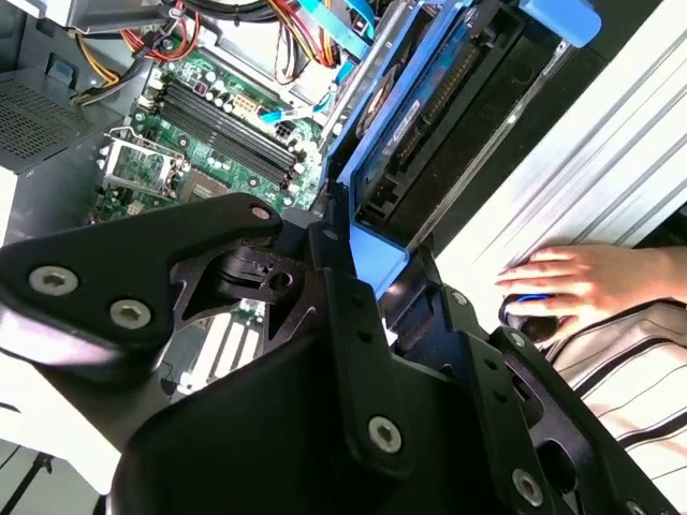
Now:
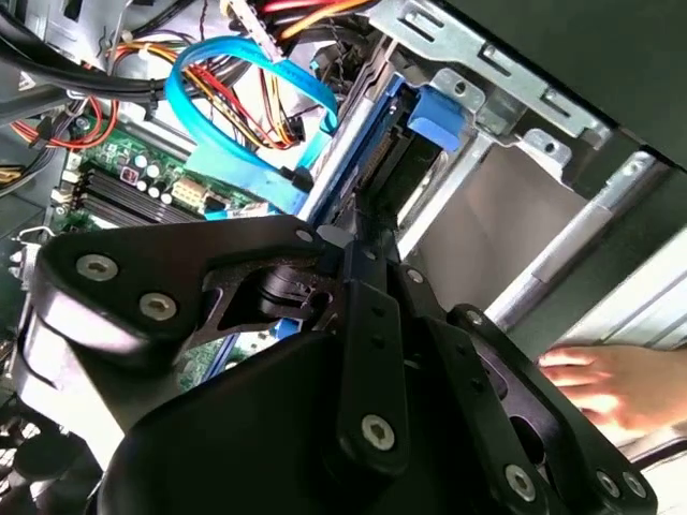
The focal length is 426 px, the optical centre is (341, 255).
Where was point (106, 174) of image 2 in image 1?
[182, 86]
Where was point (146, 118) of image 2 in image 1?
[216, 44]
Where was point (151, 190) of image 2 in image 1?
[217, 100]
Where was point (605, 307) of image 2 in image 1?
[582, 211]
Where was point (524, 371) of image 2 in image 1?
on the gripper
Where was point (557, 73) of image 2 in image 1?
out of view
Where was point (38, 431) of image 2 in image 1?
hidden
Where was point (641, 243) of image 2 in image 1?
[578, 65]
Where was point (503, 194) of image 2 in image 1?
hidden
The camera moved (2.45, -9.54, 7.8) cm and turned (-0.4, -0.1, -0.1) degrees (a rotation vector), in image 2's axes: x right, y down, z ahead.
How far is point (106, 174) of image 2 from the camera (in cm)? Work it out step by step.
Same point in image 1: (182, 86)
Lens distortion: small
With the camera's turn undone = (182, 86) rotated by (0.4, 0.1, 0.1) degrees = (183, 82)
Shift in y = 82 - 174 = -92 px
Pixels from centre = 82 - 255 = -173 px
Depth = (focal length · move down - pixels from centre · move ahead) / shift = (426 · (-9.54) - (-173) · 7.8) / (-92) = (-4064.04 - (-1349.4)) / (-92) = -2714.64 / (-92) = 29.5 cm
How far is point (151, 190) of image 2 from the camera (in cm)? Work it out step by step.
Same point in image 1: (217, 100)
Lens distortion: small
With the camera's turn undone = (217, 100) rotated by (0.4, 0.1, 0.1) degrees = (218, 96)
Shift in y = 96 - 190 = -94 px
Pixels from centre = 96 - 255 = -159 px
Depth = (focal length · move down - pixels from centre · move ahead) / shift = (426 · (-9.54) - (-159) · 7.8) / (-94) = (-4064.04 - (-1240.2)) / (-94) = -2823.84 / (-94) = 30.0 cm
